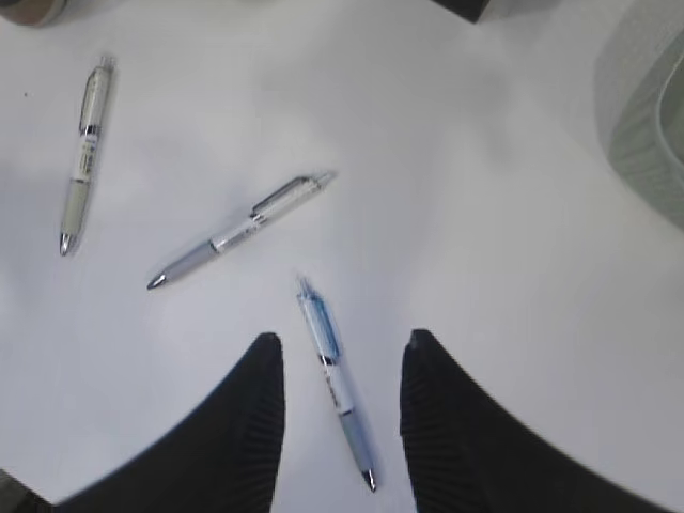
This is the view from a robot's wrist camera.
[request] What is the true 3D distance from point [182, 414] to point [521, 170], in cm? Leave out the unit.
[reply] 28.5
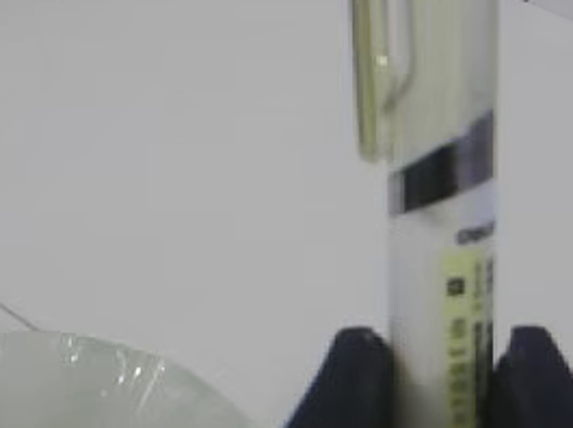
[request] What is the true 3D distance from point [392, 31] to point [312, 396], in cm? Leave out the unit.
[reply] 3.6
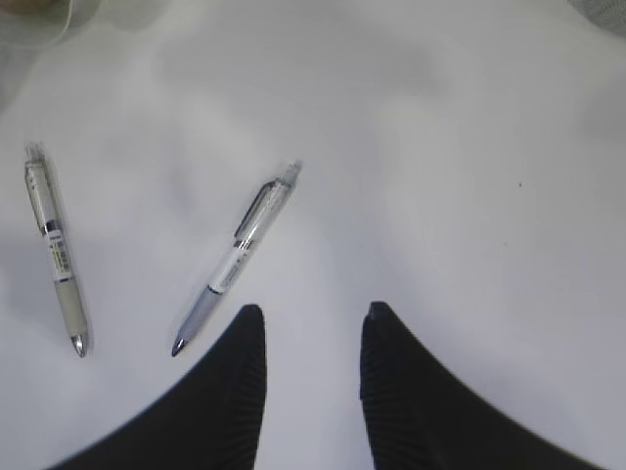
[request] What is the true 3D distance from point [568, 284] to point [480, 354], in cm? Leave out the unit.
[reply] 6.5
